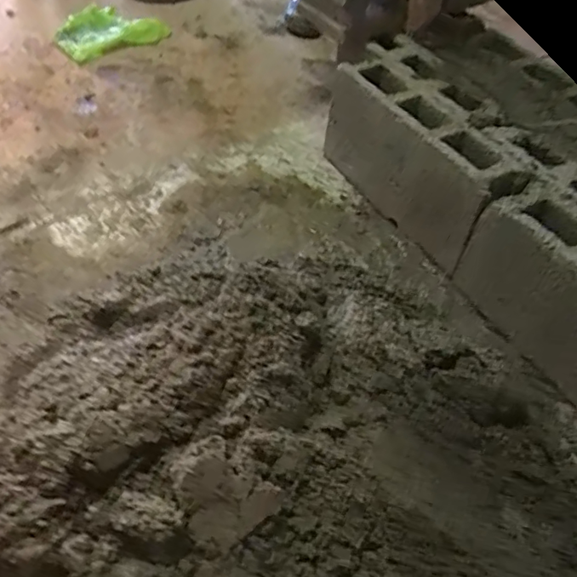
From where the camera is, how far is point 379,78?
987 millimetres

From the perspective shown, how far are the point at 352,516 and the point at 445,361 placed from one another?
22.8cm

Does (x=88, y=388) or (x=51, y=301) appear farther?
(x=51, y=301)

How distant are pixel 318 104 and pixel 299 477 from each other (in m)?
0.856

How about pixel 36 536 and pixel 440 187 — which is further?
pixel 440 187

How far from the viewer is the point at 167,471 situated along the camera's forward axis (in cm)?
55.8

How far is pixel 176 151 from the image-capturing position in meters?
1.056

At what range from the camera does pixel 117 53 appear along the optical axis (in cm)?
131.4

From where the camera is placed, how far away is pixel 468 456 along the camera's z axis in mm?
674

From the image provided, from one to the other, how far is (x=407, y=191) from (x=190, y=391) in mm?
516

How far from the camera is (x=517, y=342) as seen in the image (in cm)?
79.9

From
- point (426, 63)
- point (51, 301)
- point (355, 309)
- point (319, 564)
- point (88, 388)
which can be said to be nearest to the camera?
point (319, 564)

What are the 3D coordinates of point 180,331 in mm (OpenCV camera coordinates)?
(-139, 56, 691)

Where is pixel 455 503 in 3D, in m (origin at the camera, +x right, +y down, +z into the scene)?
(0.202, 0.259, 0.644)

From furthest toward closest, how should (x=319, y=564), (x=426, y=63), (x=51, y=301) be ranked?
1. (x=426, y=63)
2. (x=51, y=301)
3. (x=319, y=564)

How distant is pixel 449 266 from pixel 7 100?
3.284 feet

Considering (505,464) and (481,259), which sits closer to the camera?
(505,464)

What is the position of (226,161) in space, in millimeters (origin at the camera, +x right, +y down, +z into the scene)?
(-125, -257, 1081)

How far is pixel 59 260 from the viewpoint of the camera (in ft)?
2.946

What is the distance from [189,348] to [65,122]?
28.29 inches

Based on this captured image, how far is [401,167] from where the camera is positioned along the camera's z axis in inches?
34.29

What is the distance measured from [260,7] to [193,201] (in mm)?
723

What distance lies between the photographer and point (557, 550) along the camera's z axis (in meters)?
0.633
